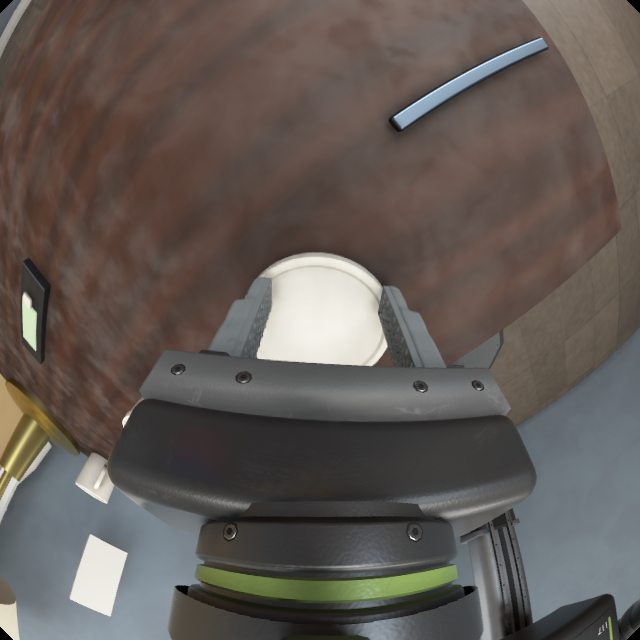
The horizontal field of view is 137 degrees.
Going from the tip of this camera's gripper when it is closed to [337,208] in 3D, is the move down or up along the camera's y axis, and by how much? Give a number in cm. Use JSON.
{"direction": "up", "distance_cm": 4.9}

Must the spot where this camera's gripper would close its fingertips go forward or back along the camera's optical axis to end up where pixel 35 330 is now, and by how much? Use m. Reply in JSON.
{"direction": "forward", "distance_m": 0.033}

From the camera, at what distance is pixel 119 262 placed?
165mm

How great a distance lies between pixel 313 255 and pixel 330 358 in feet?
0.26

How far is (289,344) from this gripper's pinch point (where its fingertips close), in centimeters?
4.9

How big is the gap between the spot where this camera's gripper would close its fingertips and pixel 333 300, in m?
0.008

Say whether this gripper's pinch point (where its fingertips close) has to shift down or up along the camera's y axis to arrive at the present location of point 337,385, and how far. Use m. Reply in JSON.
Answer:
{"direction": "down", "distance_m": 0.033}

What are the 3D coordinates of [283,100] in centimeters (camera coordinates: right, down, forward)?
(-2.0, -11.9, 11.0)

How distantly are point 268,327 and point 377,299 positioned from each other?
0.08 meters

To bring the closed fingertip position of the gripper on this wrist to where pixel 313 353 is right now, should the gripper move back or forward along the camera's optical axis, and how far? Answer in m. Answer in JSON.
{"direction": "forward", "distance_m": 0.030}

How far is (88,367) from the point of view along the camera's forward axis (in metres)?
0.24

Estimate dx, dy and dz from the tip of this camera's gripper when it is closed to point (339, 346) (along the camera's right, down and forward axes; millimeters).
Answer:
(10, 34, 25)

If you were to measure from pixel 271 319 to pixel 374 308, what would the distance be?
69 mm

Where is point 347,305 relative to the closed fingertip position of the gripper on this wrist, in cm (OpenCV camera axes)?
(1.4, 0.6, 0.7)

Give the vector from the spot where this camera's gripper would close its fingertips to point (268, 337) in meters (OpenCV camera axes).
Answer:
(-0.040, 0.027, 0.024)

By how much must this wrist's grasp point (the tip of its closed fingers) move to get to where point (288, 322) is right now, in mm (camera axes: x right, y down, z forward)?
(-25, 17, 16)

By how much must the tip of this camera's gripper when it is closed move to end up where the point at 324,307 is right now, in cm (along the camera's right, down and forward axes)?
(-0.1, 0.7, 0.8)

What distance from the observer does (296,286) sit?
6.47 inches

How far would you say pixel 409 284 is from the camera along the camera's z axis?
16.7 centimetres

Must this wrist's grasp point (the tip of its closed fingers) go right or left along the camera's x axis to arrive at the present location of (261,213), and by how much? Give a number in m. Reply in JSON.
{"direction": "left", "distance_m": 0.039}
